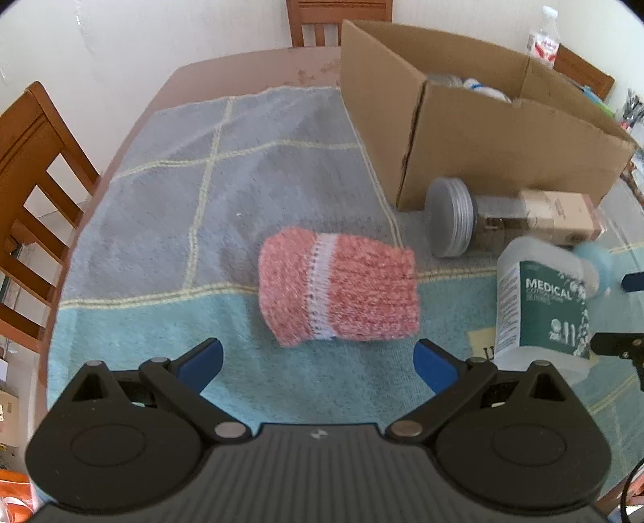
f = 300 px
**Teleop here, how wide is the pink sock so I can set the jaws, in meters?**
0.078 m.

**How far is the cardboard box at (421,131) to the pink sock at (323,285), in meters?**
0.110 m.

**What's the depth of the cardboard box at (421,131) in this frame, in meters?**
0.159 m.

